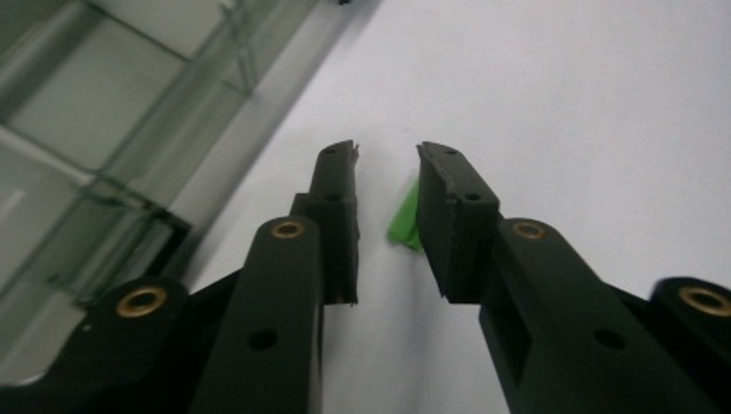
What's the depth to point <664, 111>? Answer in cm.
15.3cm
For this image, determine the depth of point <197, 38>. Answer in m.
0.120m
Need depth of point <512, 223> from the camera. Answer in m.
0.080m
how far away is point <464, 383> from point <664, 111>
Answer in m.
0.138m
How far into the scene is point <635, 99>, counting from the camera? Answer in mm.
152mm
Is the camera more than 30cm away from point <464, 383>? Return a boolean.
false
